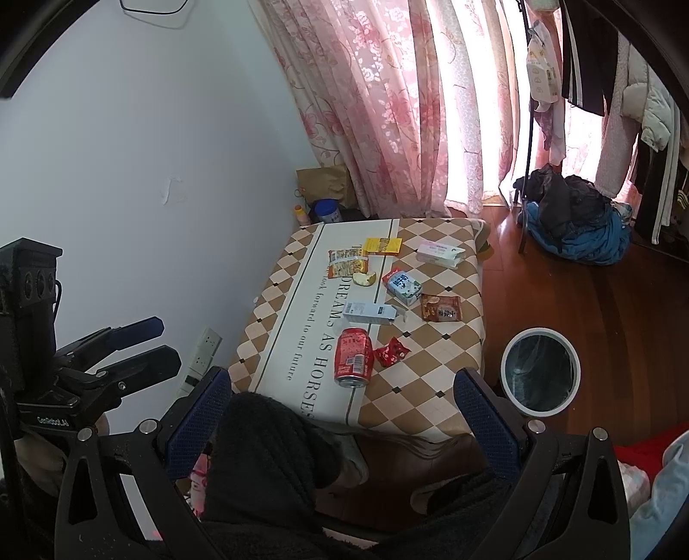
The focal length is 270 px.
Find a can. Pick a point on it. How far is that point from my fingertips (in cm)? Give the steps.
Where the fingertips would meet: pixel (345, 365), depth ≈ 12.9 cm
Can: pixel (354, 356), depth ≈ 48.4 cm
Ahead = object depth - fingertip depth = 48.4 - 12.9 = 35.5 cm
Right of the fingertips ≈ 1.9 cm
Down from the fingertips ≈ 8.4 cm
Straight-line distance = √(ahead² + right² + down²) = √(35.5² + 1.9² + 8.4²) = 36.5 cm
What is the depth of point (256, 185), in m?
1.143
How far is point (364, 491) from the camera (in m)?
0.699
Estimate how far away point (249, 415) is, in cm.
37.5
